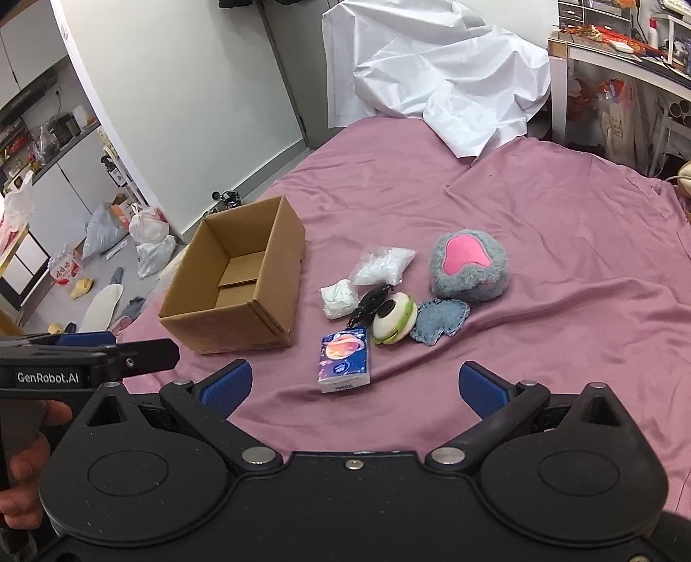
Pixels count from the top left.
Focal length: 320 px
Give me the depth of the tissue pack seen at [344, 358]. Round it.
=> That's 32 cm.
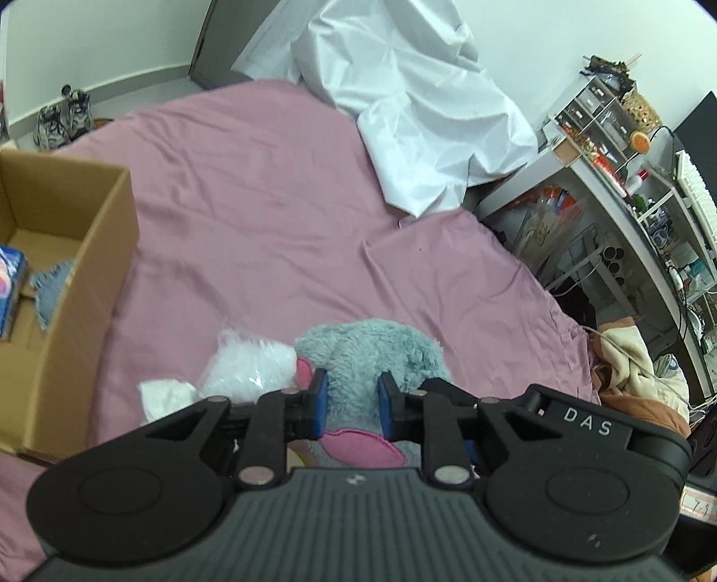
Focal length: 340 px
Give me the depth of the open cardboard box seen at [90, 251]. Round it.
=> That's 15 cm.
